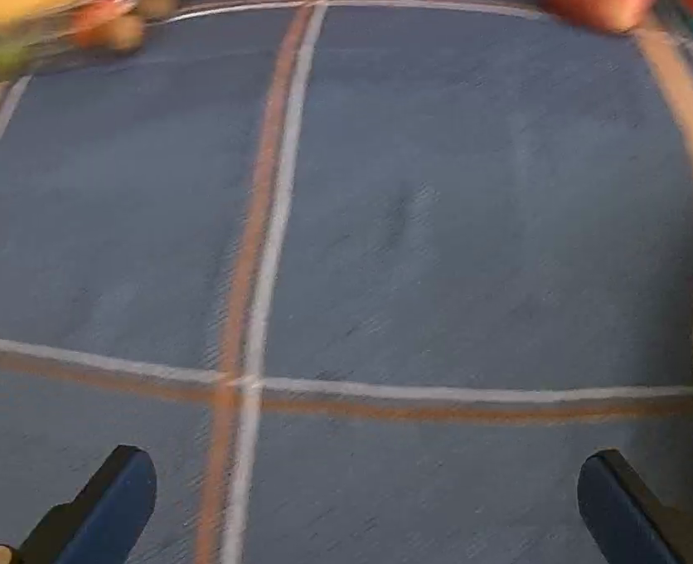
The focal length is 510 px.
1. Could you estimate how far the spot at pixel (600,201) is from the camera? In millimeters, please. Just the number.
191
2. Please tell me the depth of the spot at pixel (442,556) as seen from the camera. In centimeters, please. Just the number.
14.2
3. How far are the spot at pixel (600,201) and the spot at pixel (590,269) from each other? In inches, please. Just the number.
1.3
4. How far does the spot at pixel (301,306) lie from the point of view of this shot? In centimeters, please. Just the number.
18.5
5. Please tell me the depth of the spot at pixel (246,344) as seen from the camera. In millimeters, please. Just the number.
180
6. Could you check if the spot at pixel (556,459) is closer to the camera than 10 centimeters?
nope
